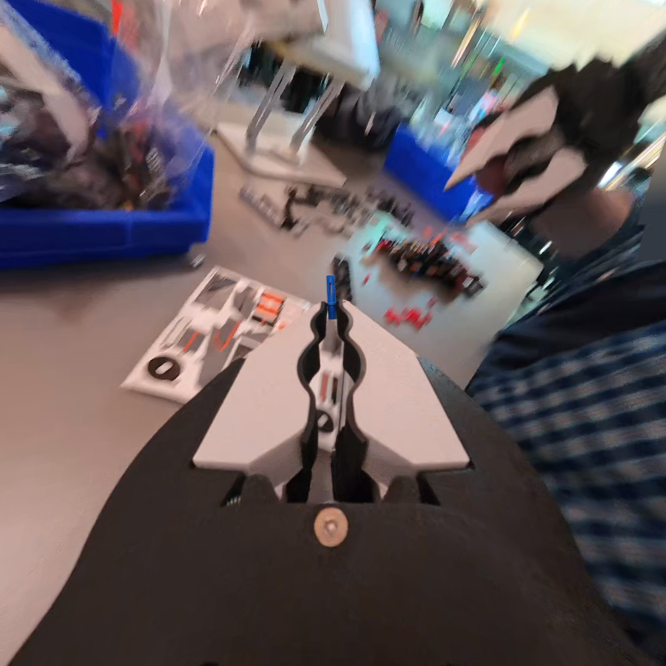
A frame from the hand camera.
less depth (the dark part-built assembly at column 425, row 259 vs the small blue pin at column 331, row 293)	small blue pin
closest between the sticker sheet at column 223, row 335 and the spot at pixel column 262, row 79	sticker sheet at column 223, row 335
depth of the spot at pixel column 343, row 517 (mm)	51
